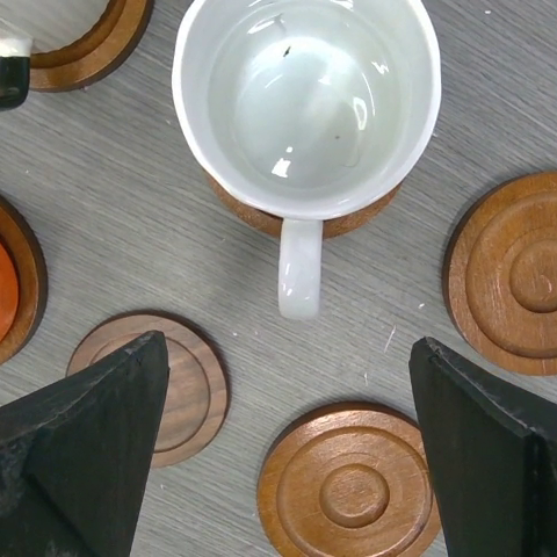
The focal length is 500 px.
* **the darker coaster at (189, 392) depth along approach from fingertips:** 49 millimetres
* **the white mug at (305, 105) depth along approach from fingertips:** 142 millimetres
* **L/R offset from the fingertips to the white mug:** 7 millimetres right
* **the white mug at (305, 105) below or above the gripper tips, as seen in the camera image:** Above
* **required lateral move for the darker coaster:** Left
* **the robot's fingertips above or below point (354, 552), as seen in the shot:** Above
